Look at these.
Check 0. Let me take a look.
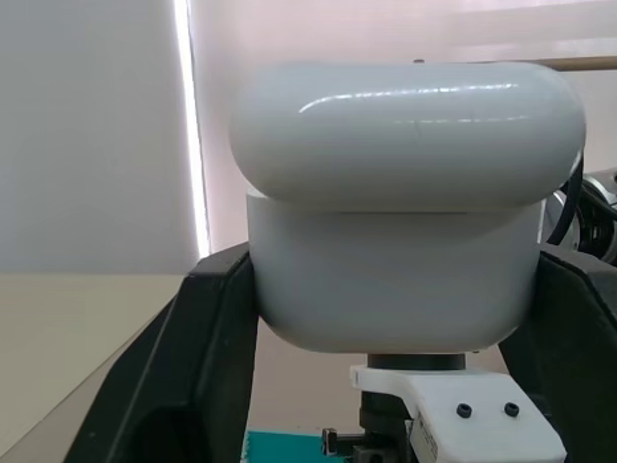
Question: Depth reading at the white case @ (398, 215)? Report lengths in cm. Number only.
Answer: 8.3

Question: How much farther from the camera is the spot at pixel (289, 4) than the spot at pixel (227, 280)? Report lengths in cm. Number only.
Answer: 87.4

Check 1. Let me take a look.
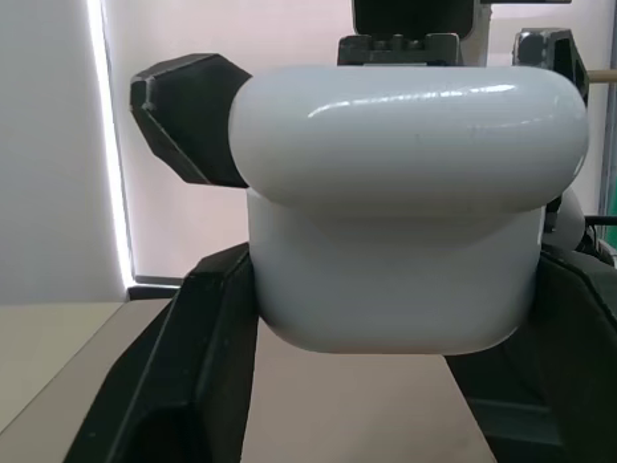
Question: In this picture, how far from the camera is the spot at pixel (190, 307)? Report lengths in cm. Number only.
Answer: 7.8

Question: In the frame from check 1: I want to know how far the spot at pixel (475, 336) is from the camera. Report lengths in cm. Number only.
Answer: 9.0

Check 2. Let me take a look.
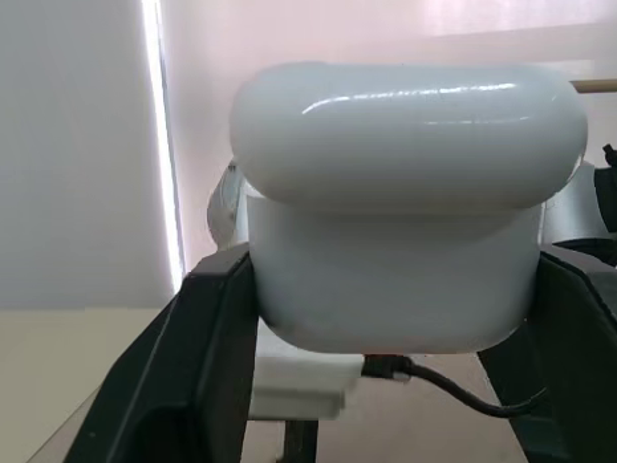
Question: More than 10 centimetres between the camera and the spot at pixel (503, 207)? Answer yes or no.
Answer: No

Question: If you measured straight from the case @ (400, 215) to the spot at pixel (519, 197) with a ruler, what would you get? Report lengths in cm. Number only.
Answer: 1.8

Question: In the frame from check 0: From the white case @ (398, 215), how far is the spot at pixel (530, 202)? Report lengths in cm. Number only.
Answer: 2.0

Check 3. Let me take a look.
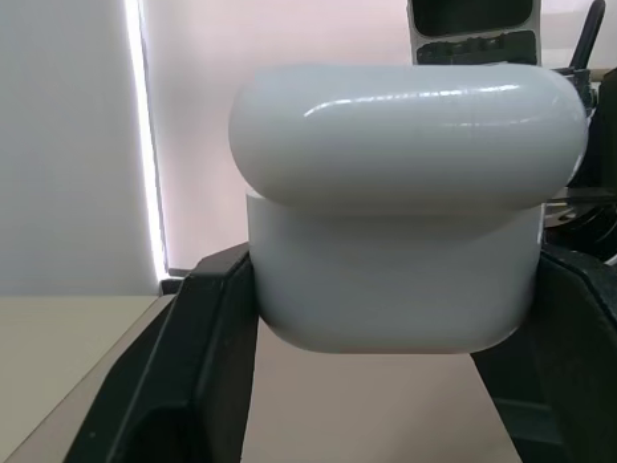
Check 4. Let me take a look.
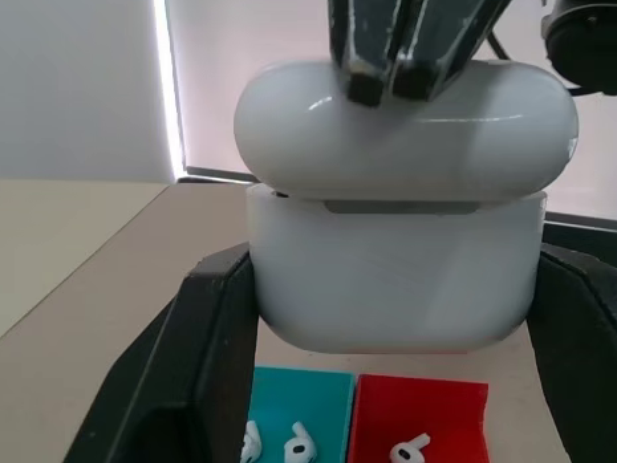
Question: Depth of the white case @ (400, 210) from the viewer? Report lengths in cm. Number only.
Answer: 8.1

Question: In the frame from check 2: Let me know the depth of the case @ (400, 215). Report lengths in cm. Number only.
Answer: 8.2

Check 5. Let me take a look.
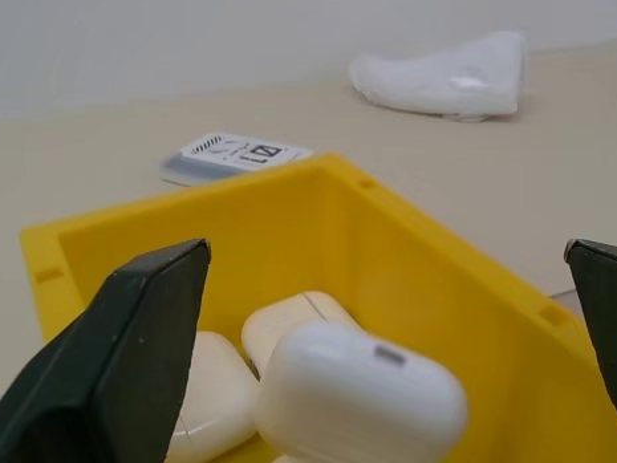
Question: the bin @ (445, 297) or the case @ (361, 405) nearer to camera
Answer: case

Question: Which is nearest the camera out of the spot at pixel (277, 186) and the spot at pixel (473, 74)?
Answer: spot at pixel (277, 186)

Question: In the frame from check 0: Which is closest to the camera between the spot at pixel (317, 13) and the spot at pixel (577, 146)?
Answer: spot at pixel (577, 146)

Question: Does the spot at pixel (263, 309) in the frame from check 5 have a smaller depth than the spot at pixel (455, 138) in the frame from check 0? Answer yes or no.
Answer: No

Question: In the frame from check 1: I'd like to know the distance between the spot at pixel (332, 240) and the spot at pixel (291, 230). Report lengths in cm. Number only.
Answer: 0.7

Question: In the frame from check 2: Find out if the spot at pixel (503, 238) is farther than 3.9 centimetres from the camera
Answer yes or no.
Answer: Yes

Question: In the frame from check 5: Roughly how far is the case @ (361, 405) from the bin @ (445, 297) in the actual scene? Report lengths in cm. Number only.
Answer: 4.7

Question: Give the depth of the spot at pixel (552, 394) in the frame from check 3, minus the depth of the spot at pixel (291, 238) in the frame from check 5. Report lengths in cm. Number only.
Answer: -12.9

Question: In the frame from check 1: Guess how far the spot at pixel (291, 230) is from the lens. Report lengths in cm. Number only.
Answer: 8.7

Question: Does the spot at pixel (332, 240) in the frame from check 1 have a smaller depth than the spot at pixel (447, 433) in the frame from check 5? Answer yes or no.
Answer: Yes

